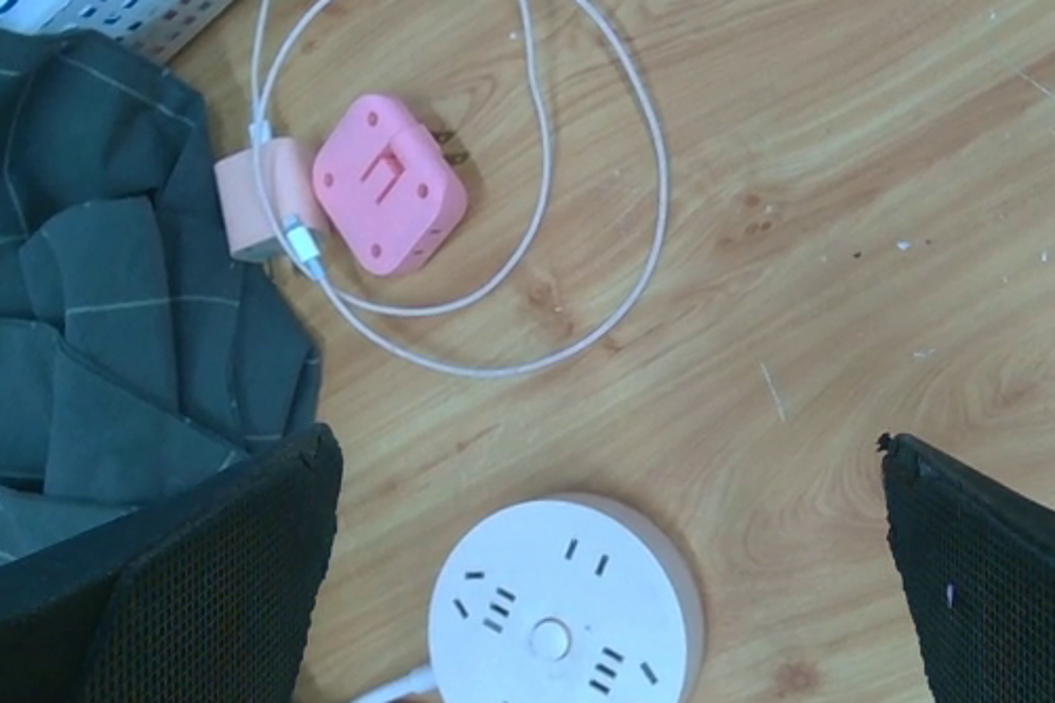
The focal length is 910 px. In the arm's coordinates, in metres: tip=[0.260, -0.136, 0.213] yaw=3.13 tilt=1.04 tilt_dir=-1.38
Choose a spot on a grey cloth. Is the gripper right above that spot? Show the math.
Grey cloth: pixel (85, 367)
Where the gripper would land: (782, 445)
Error right in the picture ≈ -0.248 m
Error up in the picture ≈ 0.023 m
Picture right, in the arm's axes = (cos(yaw), sin(yaw)) = (cos(3.13), sin(3.13)) = (-1.000, 0.012)
Picture up, in the arm's axes = (-sin(yaw), cos(yaw)) = (-0.012, -1.000)
Move = error right × picture right + error up × picture up = -0.248 × (-1.000, 0.012) + 0.023 × (-0.012, -1.000) = (0.248, -0.026) m
Goal = tip + move = (0.260, -0.136) + (0.248, -0.026) = (0.508, -0.162) m
Length of the move = √(0.248² + (-0.026)²) = 0.249 m
Lined up (within 0.02 m)? 0.249 ≥ 0.02, so no
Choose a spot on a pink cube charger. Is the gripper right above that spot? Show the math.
Pink cube charger: pixel (388, 188)
Where the gripper would land: (782, 445)
Error right in the picture ≈ -0.155 m
Error up in the picture ≈ 0.101 m
Picture right, in the arm's axes = (cos(yaw), sin(yaw)) = (cos(3.13), sin(3.13)) = (-1.000, 0.012)
Picture up, in the arm's axes = (-sin(yaw), cos(yaw)) = (-0.012, -1.000)
Move = error right × picture right + error up × picture up = -0.155 × (-1.000, 0.012) + 0.101 × (-0.012, -1.000) = (0.154, -0.103) m
Goal = tip + move = (0.260, -0.136) + (0.154, -0.103) = (0.414, -0.239) m
Length of the move = √(0.154² + (-0.103)²) = 0.185 m
Lined up (within 0.02 m)? 0.185 ≥ 0.02, so no
